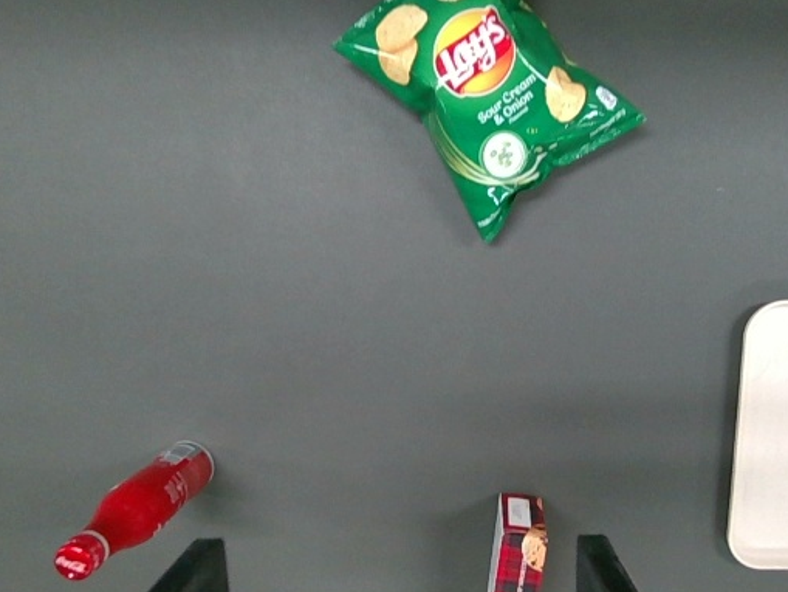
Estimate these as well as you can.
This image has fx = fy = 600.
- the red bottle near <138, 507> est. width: 2.0 in.
